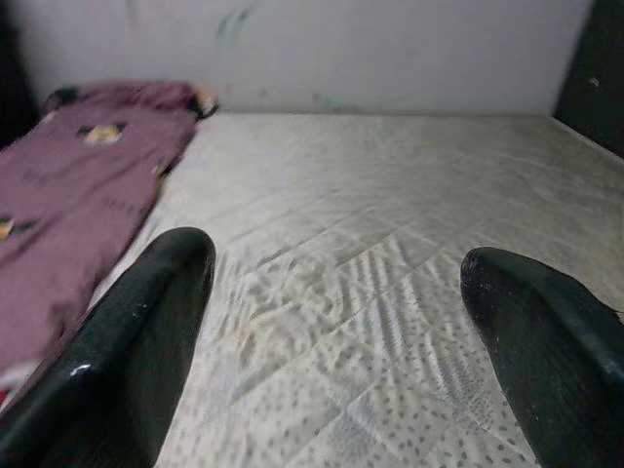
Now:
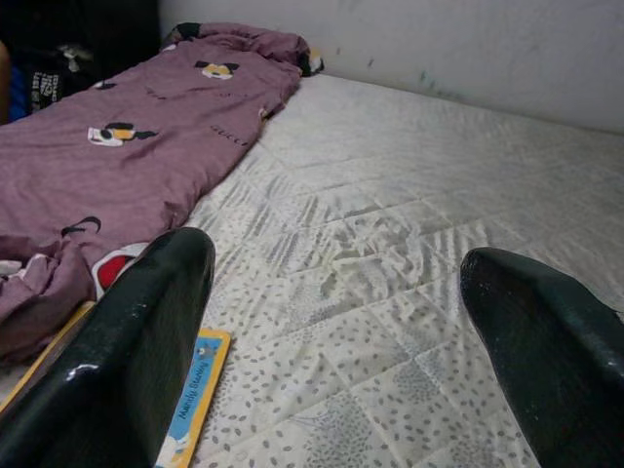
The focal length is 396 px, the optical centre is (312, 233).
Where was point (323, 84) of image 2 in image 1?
[220, 124]
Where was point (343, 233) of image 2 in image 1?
[257, 286]
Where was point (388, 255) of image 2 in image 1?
[307, 298]
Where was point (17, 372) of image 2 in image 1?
out of view
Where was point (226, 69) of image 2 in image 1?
[113, 130]
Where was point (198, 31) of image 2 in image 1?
[76, 95]
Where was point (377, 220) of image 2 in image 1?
[291, 262]
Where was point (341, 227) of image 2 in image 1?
[255, 279]
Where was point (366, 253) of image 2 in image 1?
[283, 302]
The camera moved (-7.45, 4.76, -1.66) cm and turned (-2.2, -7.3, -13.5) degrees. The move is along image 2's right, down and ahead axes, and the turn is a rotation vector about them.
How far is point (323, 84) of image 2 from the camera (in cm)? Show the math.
In image 1: (220, 124)
Lens distortion: small
With the camera's turn undone = (220, 124) rotated by (2.2, 7.3, 13.5) degrees = (300, 97)
Shift in x = 300 - 323 = -23 px
Pixels from centre = 300 - 312 = -12 px
Depth = (focal length × move right - pixels from centre × move ahead) / shift = (396 × (-7.45) - (-12) × (-1.66)) / (-23) = (-2950.2 - 19.92) / (-23) = -2970.12 / (-23) = 129.1 cm
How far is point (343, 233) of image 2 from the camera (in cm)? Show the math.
In image 1: (257, 286)
Lens distortion: small
With the camera's turn undone = (257, 286) rotated by (2.2, 7.3, 13.5) degrees = (299, 262)
Shift in x = 299 - 343 = -44 px
Pixels from centre = 299 - 312 = -13 px
Depth = (focal length × move right - pixels from centre × move ahead) / shift = (396 × (-7.45) - (-13) × (-1.66)) / (-44) = (-2950.2 - 21.58) / (-44) = -2971.78 / (-44) = 67.5 cm
